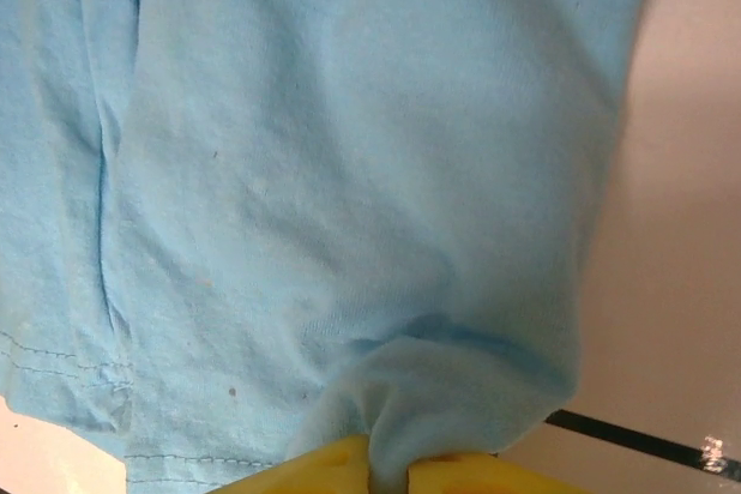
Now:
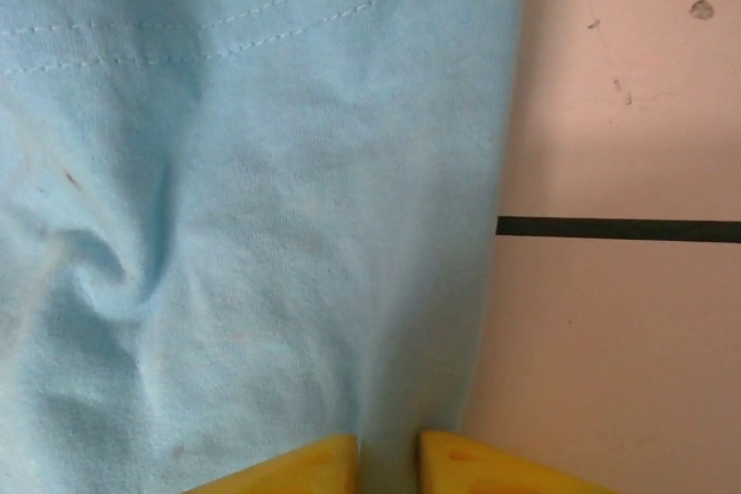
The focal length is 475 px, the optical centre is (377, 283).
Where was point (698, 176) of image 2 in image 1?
out of view
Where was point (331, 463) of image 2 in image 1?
on the gripper
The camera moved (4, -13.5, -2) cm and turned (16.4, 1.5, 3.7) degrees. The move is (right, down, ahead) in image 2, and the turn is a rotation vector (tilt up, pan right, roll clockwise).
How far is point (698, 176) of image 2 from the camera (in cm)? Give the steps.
Same point in image 1: out of view, so can't triangulate
Depth by eye ≈ 8.7 cm
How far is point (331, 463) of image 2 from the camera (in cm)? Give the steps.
Same point in image 1: it moves with the camera, so can't triangulate
Depth by eye ≈ 7.6 cm
